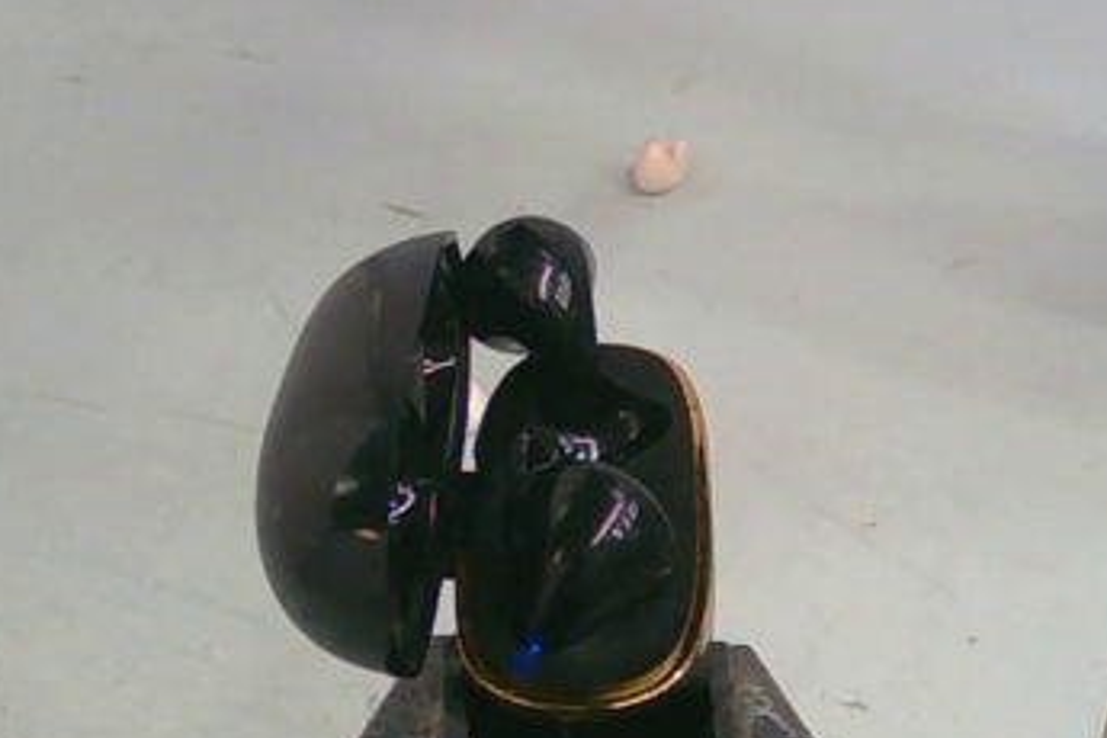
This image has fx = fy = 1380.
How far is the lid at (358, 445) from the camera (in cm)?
12.0
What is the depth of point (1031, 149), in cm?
49.0
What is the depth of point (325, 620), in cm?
10.9
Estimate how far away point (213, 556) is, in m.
0.38
